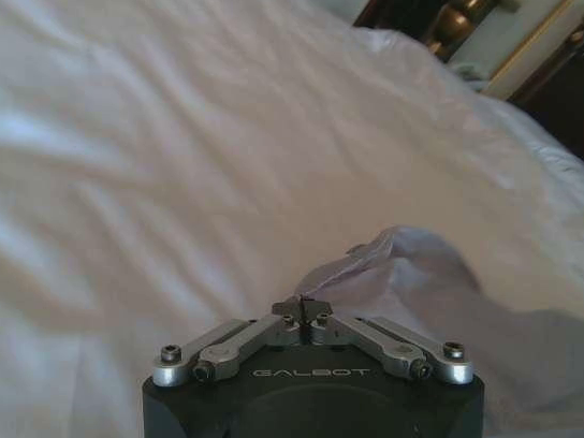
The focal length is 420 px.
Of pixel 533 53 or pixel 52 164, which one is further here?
pixel 533 53

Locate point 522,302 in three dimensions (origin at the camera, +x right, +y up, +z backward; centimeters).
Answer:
(28.1, -10.1, -52.5)

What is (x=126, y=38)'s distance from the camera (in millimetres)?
370

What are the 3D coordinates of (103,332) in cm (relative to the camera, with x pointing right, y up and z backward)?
(-8.5, -5.1, -18.8)

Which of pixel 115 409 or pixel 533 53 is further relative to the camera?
pixel 533 53

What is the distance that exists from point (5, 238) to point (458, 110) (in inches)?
45.34

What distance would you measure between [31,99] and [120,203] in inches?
3.63

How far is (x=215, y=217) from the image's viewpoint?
292 mm

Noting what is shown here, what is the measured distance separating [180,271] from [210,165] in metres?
0.113

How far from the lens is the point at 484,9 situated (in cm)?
235.1

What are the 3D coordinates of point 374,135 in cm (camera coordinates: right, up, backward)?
(12.0, 12.2, -62.1)

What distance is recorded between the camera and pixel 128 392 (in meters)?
0.176

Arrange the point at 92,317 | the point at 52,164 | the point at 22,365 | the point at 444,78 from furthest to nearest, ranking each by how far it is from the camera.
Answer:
the point at 444,78
the point at 52,164
the point at 92,317
the point at 22,365

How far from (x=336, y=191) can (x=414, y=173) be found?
23.0 cm

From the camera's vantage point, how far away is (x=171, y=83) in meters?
0.367

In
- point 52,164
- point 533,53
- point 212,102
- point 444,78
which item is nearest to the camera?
point 52,164

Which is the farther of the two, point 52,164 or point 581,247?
point 581,247

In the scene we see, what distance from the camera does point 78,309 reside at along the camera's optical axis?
0.188m

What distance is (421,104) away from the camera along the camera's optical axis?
1.059 meters

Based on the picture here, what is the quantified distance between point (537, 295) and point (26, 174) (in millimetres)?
592

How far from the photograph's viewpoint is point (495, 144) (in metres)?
1.028

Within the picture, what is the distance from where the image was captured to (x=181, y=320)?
219mm

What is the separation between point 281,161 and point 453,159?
50.6cm
